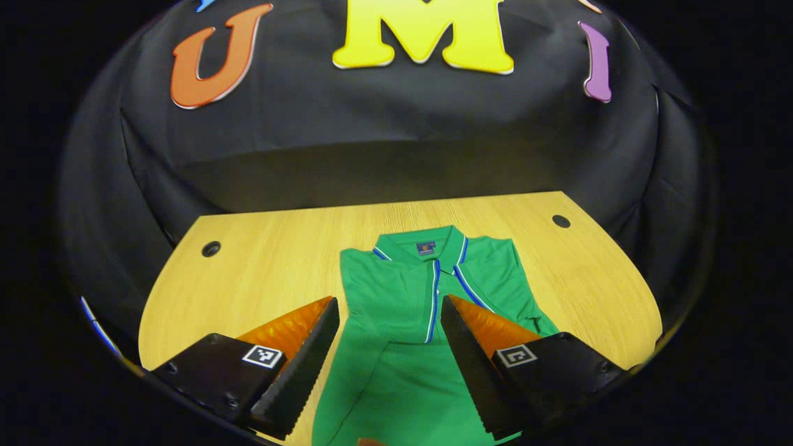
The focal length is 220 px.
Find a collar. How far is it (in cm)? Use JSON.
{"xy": [388, 250], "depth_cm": 37.0}
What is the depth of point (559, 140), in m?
0.403
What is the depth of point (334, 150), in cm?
39.7
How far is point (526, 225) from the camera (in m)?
0.423
